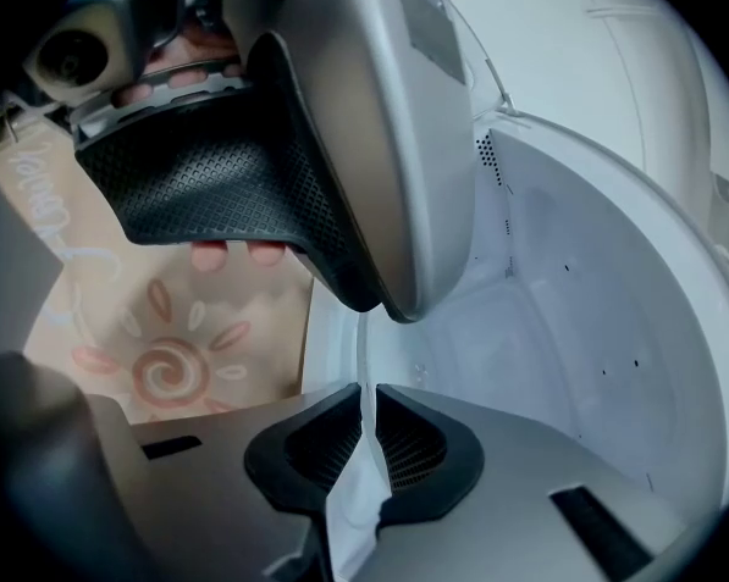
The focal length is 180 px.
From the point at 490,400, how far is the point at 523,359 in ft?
0.268

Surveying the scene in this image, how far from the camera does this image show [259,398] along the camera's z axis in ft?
0.353

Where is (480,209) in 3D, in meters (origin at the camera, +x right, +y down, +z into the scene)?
(0.135, -0.096, 0.183)

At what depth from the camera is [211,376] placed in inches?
3.60

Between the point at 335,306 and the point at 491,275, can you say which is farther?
the point at 491,275

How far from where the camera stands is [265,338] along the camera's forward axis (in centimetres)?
13.1

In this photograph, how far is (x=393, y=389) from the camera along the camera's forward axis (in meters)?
0.081

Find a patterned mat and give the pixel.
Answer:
(161, 359)

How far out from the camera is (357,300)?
9.5 cm

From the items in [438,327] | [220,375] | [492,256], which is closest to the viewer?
[220,375]

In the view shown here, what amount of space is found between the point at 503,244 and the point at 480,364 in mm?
192

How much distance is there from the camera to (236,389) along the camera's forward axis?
9.9 cm

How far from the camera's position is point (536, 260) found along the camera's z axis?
173mm

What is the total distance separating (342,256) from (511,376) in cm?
30.6

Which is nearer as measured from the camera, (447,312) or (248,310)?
(248,310)

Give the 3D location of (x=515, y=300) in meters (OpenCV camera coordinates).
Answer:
(0.255, 0.016, 0.256)

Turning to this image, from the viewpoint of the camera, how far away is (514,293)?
0.260m

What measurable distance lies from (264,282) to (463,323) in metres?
0.319
